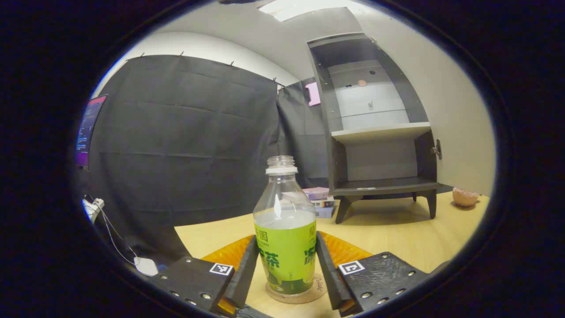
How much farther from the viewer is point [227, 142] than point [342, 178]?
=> 46.7 centimeters
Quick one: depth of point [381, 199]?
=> 64.7 centimeters
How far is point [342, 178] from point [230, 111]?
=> 102.2 centimeters
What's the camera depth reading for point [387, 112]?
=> 55.5 centimeters
